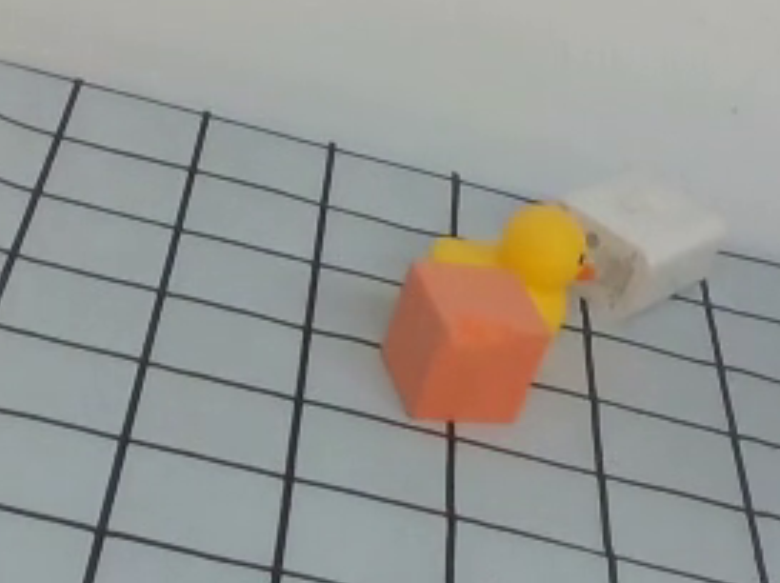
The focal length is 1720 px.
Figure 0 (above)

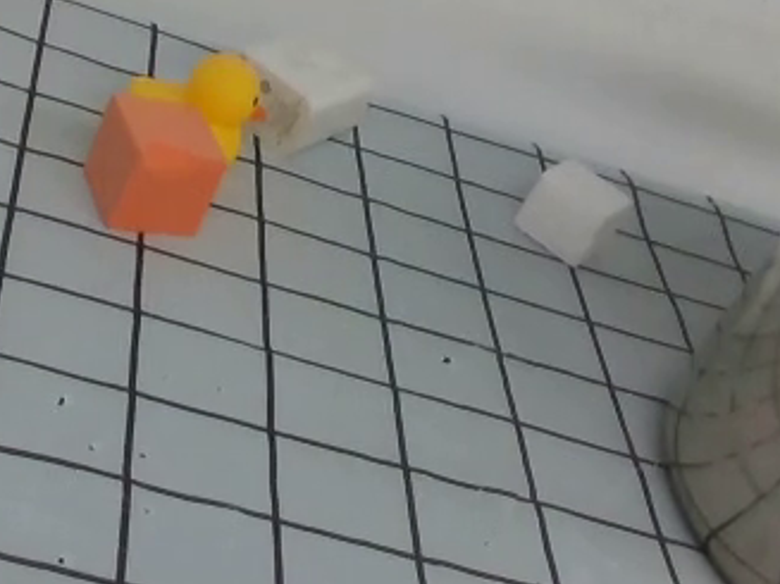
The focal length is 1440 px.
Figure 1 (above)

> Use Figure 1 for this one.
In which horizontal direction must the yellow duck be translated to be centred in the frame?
Right.
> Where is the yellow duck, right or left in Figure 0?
Right.
